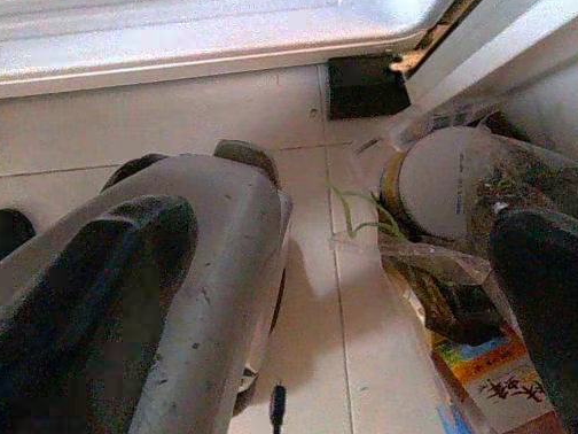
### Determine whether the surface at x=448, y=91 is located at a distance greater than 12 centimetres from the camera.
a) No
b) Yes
b

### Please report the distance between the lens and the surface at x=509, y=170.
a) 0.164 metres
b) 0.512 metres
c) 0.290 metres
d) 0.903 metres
c

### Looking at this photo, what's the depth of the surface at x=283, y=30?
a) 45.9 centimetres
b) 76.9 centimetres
a

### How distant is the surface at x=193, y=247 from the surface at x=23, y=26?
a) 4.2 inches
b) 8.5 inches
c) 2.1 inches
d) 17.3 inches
d

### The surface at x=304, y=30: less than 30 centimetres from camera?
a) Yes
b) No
b

